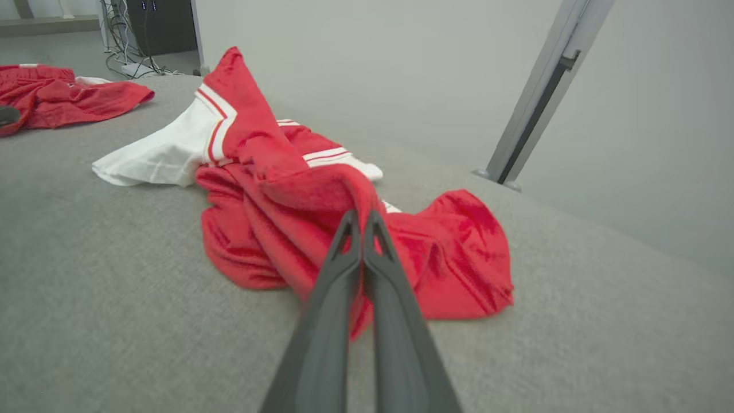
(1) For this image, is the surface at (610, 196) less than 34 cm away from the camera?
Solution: no
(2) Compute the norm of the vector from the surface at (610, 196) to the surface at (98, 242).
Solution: 73.5 cm
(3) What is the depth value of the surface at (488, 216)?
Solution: 22.3 cm
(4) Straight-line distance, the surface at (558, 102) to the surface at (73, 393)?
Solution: 68.2 cm
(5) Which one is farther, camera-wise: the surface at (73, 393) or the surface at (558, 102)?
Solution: the surface at (558, 102)
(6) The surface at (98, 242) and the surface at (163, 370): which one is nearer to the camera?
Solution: the surface at (163, 370)
